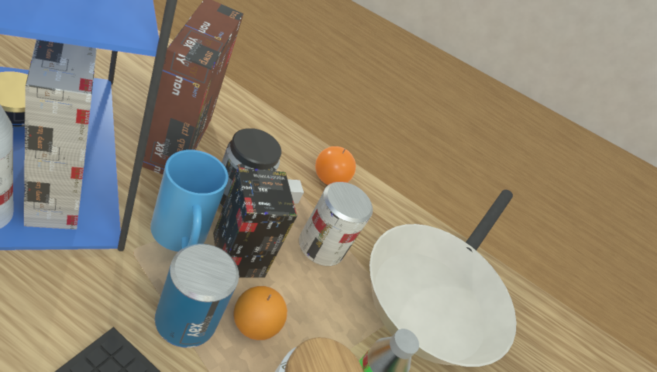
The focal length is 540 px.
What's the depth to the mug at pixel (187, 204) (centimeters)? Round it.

About 65 centimeters

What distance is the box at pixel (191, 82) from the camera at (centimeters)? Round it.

About 69 centimeters

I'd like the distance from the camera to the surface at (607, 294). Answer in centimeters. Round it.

About 248 centimeters

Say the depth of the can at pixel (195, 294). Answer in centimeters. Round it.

About 56 centimeters

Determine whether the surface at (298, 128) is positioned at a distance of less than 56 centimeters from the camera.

No

